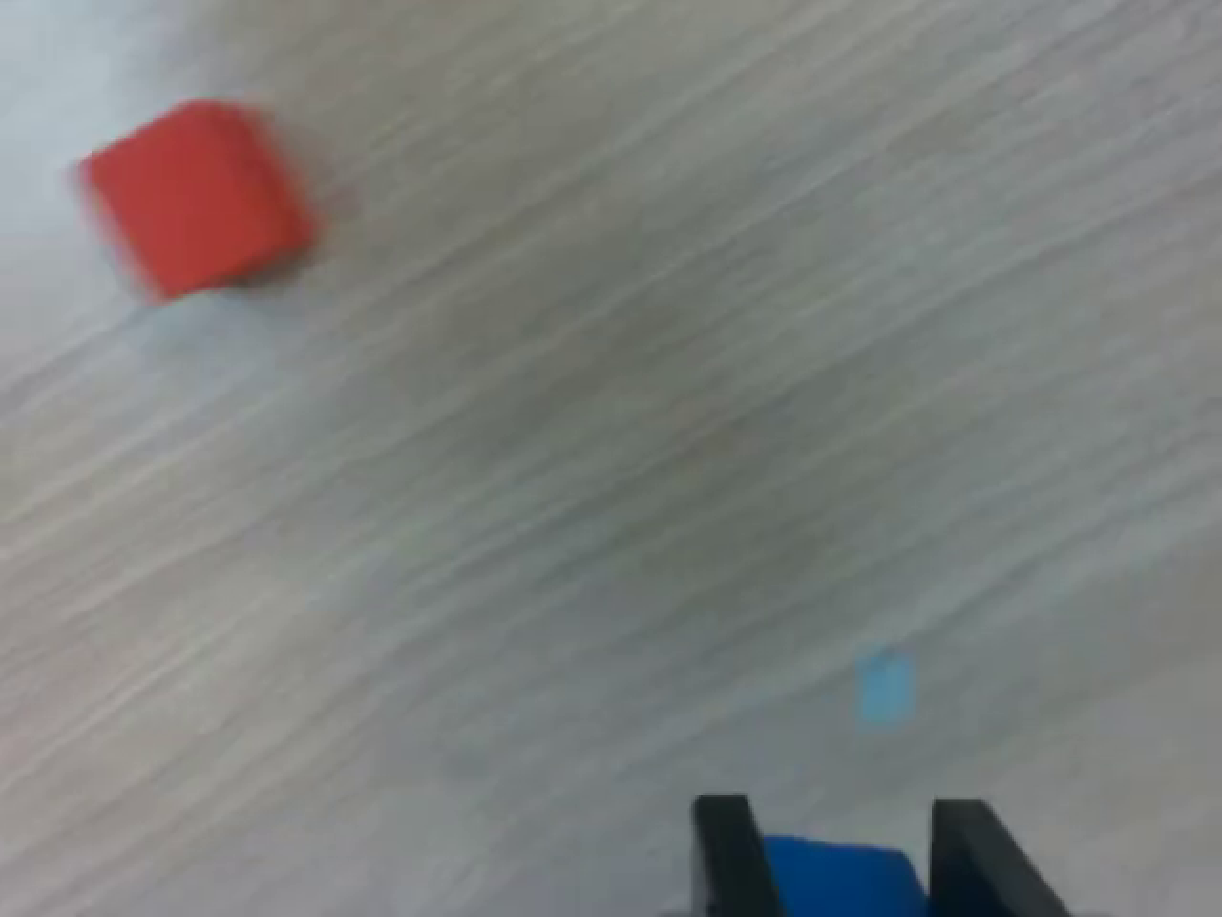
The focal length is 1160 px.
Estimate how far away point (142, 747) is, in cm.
24.3
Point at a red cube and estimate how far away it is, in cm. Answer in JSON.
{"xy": [197, 191], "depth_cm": 18.6}
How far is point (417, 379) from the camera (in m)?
0.221
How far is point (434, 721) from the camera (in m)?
0.240
